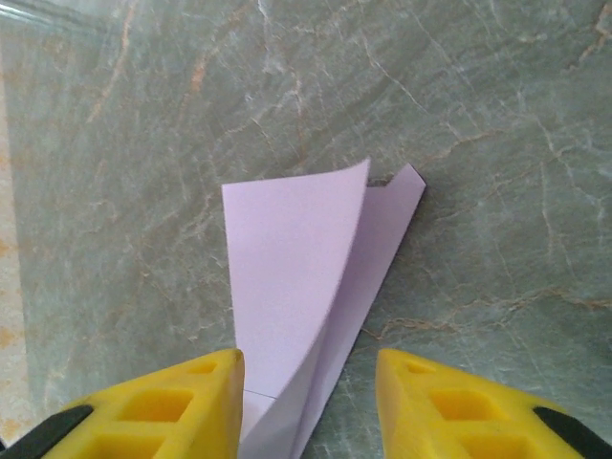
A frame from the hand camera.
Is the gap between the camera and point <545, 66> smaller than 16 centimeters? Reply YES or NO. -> YES
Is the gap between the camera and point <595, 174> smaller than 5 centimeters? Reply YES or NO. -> NO
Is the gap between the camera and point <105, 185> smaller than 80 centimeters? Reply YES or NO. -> YES
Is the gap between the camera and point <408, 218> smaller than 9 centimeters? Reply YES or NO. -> NO
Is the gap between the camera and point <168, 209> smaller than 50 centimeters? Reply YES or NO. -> YES
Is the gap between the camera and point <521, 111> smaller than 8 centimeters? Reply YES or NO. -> NO
